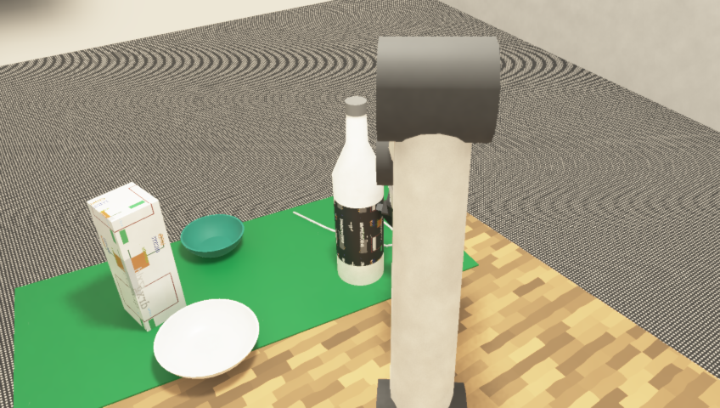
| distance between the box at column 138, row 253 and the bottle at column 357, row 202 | 31 cm |
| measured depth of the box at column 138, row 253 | 77 cm |
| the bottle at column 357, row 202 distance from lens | 81 cm |
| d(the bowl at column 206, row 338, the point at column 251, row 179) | 215 cm |
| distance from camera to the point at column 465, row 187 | 43 cm |
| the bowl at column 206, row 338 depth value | 81 cm |
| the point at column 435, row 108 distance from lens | 39 cm |
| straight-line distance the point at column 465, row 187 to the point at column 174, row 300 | 57 cm |
